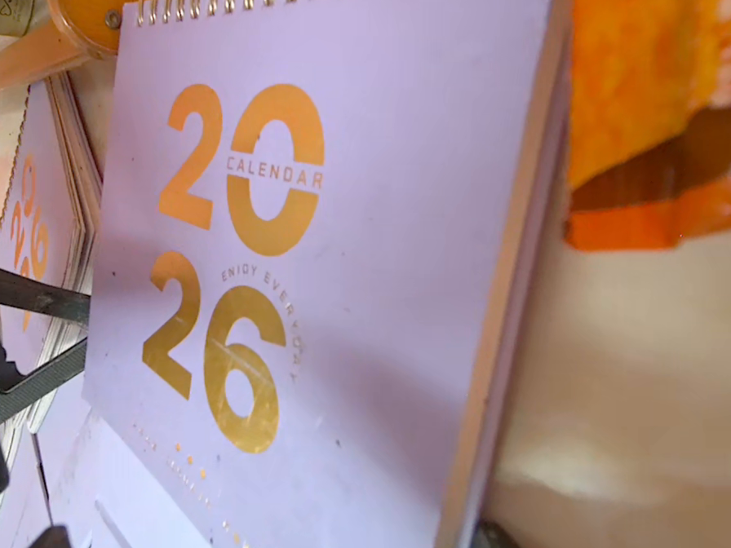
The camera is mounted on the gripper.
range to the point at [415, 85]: 3.9 inches
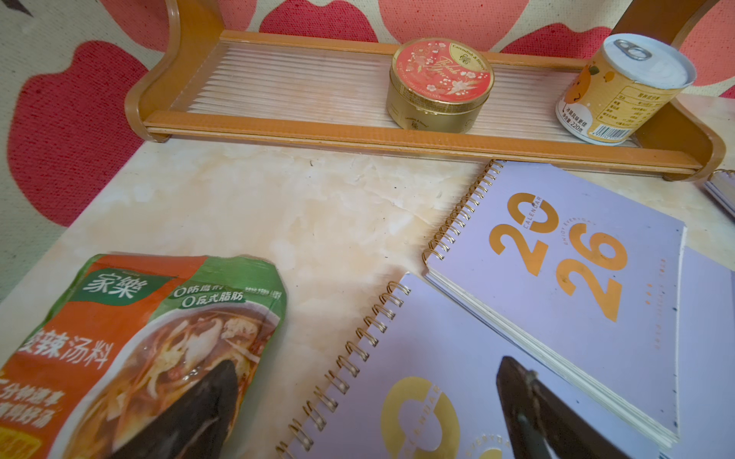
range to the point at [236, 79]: 11.2 inches
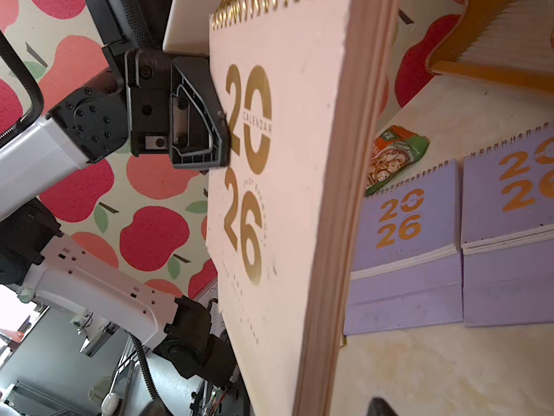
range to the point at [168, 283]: 35.5 inches
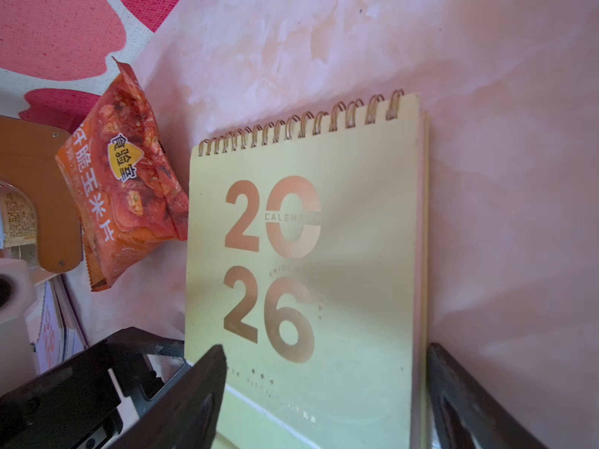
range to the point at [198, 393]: 3.3 inches
